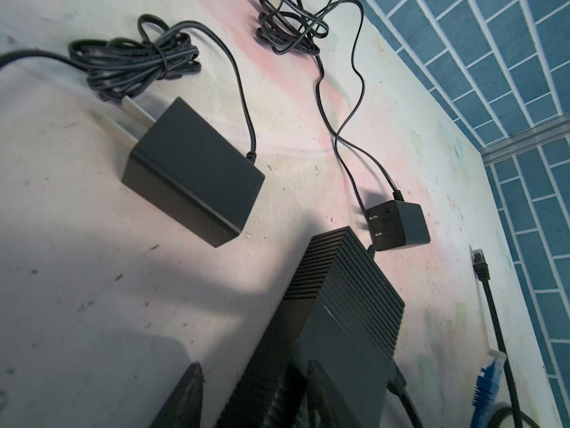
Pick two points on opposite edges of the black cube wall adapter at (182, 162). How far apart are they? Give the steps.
Physical size ≈ 3.9 cm
Edge pixels: (148, 200), (214, 129)
Size in pixels = √((214 − 148)² + (200 − 129)²) = 97 px
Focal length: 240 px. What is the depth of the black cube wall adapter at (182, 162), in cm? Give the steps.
Depth = focal length × physical size ÷ size in pixels = 240 × 3.9 ÷ 97 = 9.6 cm
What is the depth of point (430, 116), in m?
0.405
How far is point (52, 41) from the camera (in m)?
0.099
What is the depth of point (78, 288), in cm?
8.5
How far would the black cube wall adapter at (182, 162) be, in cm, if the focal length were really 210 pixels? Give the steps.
Depth = focal length × physical size ÷ size in pixels = 210 × 3.9 ÷ 97 = 8.4 cm
